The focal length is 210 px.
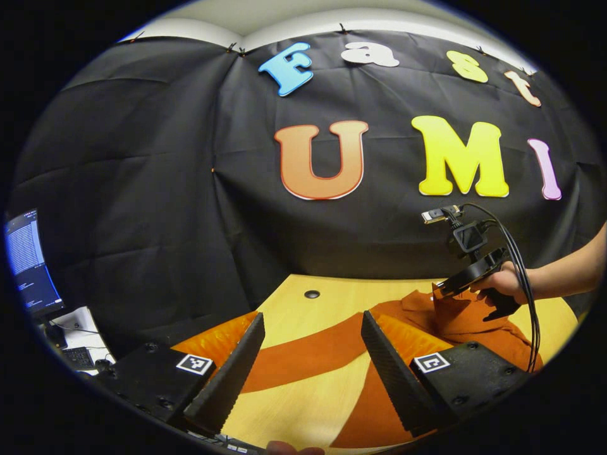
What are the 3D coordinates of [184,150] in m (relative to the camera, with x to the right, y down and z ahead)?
(-0.452, -0.332, 0.618)

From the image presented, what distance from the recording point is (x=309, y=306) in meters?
0.534

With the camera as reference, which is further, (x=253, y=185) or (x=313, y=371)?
(x=253, y=185)

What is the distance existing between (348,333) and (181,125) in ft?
3.134

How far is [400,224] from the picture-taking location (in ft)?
1.904

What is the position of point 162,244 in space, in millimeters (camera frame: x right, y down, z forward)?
(-492, 62, 577)

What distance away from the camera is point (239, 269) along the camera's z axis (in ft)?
2.538

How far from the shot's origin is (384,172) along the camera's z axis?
570 mm

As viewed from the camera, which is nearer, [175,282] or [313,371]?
[313,371]

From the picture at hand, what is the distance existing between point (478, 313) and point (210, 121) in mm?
1163

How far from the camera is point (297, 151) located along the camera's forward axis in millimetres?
639

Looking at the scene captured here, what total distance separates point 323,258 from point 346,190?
28.0 centimetres

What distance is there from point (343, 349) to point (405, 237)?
16.75 inches

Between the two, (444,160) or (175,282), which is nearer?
(444,160)

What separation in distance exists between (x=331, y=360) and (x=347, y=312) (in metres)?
0.187

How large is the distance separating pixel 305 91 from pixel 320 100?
0.084 meters

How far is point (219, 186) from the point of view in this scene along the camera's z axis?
0.717 meters

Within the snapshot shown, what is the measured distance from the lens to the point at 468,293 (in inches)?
16.97

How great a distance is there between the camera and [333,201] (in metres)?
0.631

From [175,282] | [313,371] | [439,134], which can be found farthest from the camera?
[175,282]

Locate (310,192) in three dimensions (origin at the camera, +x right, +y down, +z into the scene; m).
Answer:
(0.021, -0.130, 0.648)

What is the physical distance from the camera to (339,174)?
24.14 inches

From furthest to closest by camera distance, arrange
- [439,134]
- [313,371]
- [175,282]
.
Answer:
[175,282] > [439,134] > [313,371]
